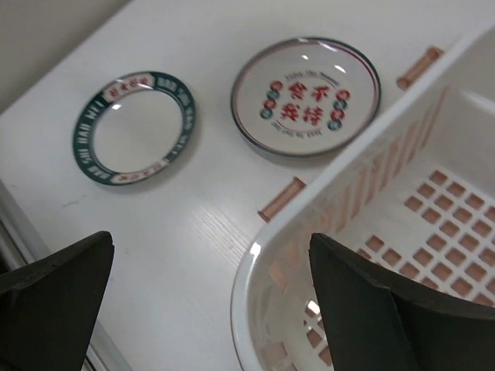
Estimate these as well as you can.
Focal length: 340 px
the red-character plate at pixel (305, 95) breadth	20.0 cm.
the red-character plate at pixel (305, 95) depth value	48.7 cm.
